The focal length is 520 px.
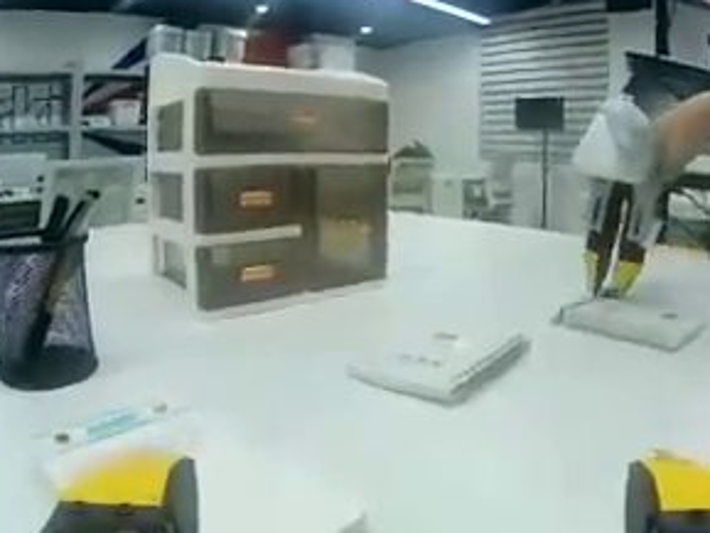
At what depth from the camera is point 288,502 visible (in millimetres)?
188

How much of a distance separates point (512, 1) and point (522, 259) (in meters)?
5.16

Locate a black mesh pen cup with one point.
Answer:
[40, 308]

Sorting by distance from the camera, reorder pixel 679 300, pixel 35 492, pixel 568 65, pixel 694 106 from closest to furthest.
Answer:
pixel 35 492 < pixel 694 106 < pixel 679 300 < pixel 568 65

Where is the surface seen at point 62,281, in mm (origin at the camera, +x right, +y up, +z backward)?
(-195, -14, -306)

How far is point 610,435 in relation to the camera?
0.24m

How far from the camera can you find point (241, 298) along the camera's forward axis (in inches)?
18.77

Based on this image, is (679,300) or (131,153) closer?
(679,300)

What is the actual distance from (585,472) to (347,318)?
285 mm

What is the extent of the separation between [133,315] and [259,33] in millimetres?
5729

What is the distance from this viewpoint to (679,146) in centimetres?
42.9

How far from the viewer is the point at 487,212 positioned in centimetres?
463.2

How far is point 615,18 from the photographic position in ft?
14.12

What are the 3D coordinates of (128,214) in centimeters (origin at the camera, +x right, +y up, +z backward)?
(-96.0, 19.8, -203.9)

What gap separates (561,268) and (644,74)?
56.3cm

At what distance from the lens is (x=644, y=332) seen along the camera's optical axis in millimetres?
368

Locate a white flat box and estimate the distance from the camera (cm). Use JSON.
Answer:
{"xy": [440, 367], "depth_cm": 33.0}

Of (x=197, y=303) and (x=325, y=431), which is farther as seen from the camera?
(x=197, y=303)

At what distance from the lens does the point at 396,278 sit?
24.13 inches
